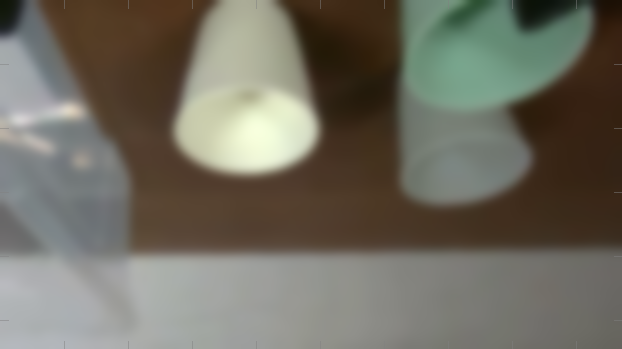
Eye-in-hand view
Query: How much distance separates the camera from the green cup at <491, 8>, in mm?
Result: About 283 millimetres
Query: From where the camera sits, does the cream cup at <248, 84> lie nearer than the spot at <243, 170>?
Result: Yes
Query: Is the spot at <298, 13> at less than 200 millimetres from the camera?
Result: No
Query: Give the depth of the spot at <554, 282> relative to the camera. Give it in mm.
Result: About 639 millimetres
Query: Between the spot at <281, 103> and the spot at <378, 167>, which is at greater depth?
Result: The spot at <378, 167>
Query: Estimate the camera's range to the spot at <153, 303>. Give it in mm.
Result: About 580 millimetres
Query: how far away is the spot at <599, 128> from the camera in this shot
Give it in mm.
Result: About 439 millimetres
